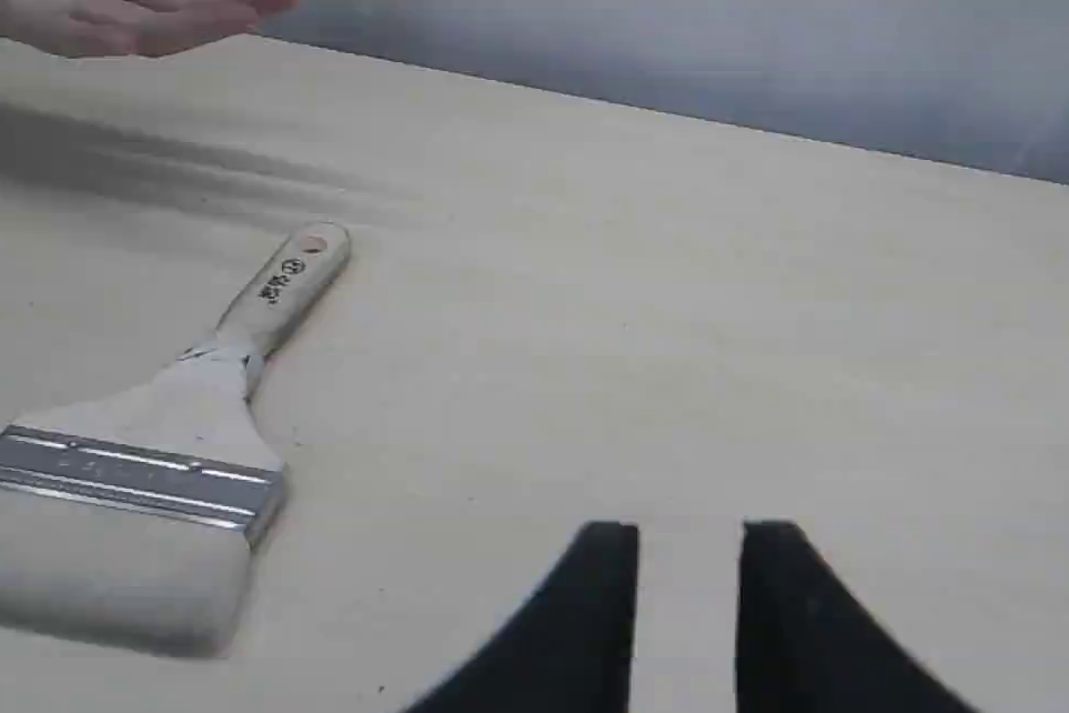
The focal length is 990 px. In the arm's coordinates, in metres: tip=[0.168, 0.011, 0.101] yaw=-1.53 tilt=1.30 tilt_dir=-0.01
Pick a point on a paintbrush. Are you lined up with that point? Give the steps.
Paintbrush: at (139, 468)
Going straight down, the gripper lands: below the image
Error right in the image ≈ -0.147 m
Error up in the image ≈ 0.150 m
Image right, in the arm's axes = (cos(yaw), sin(yaw)) = (cos(-1.53), sin(-1.53)) = (0.041, -0.999)
Image up, in the arm's axes = (-sin(yaw), cos(yaw)) = (0.999, 0.041)
Move = error right × image right + error up × image up = -0.147 × (0.041, -0.999) + 0.150 × (0.999, 0.041) = (0.144, 0.153) m
New position = tip + move = (0.168, 0.011) + (0.144, 0.153) = (0.312, 0.164) m
Distance to move = √(0.144² + 0.153²) = 0.210 m
Lined up (within 0.02 m)? 0.210 ≥ 0.02, so no
